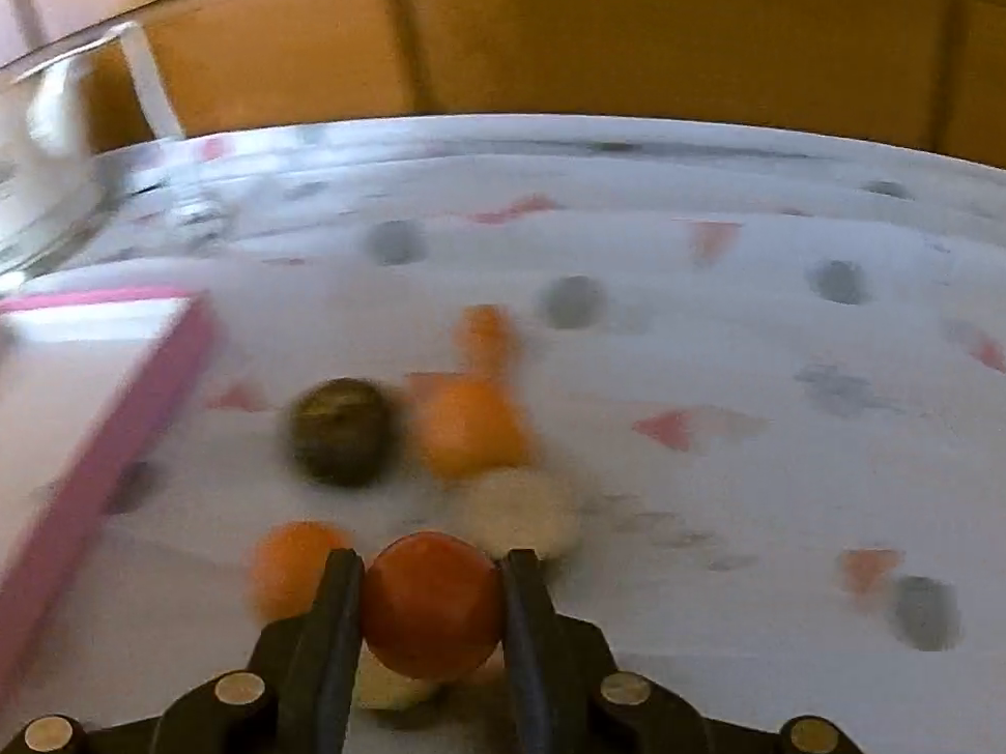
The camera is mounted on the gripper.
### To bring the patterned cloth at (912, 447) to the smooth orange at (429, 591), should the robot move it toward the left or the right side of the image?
left

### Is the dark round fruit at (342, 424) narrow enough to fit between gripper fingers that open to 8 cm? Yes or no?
yes

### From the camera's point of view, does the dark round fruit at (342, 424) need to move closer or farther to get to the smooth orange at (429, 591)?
closer

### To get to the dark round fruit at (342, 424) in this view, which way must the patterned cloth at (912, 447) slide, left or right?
left

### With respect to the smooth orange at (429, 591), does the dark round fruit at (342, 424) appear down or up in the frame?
up

